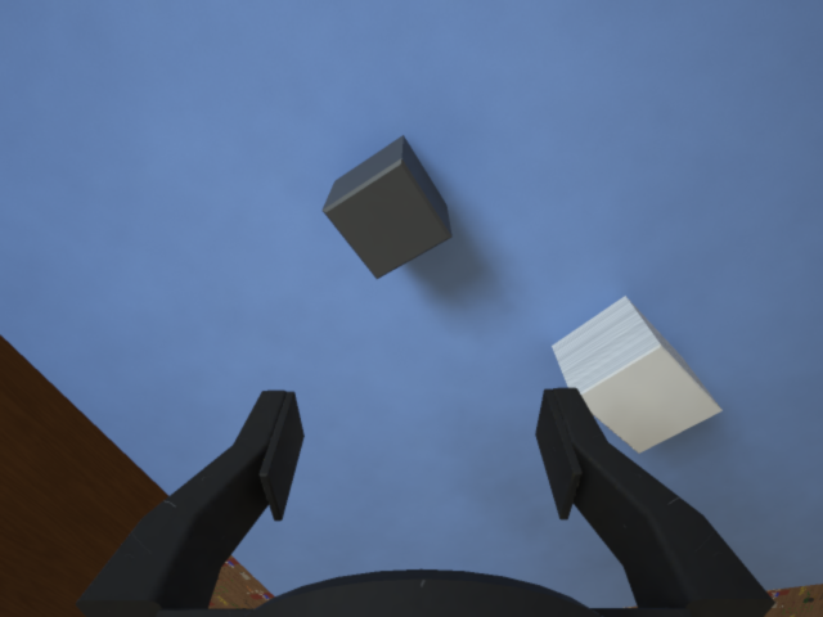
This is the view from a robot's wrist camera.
**Question:** Does the box at pixel x=633, y=377 appear on the left or right relative to the tool tip? Format: JSON
**Answer:** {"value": "right"}

**Question:** how far in front of the tool tip is the box at pixel x=633, y=377, along the approach
Answer in centimeters. Format: JSON
**Answer:** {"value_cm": 5.5}

**Question:** The block at pixel x=388, y=208 left of the gripper? Format: JSON
**Answer:** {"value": true}

**Question:** Would you say the spot at pixel x=638, y=359 is less than 9 centimeters from the gripper's fingertips? Format: JSON
**Answer:** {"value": false}

**Question:** How far do the arm's fingertips sit from the spot at pixel x=517, y=453 (centimeters)? Format: JSON
**Answer:** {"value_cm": 18.5}

**Question:** Is the spot at pixel x=530, y=133 sitting left or right of the fingertips? Format: JSON
**Answer:** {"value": "right"}

**Question:** How far away along the pointing direction is the block at pixel x=388, y=208 from the gripper fingertips (centimeters)? Format: JSON
**Answer:** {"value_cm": 5.8}

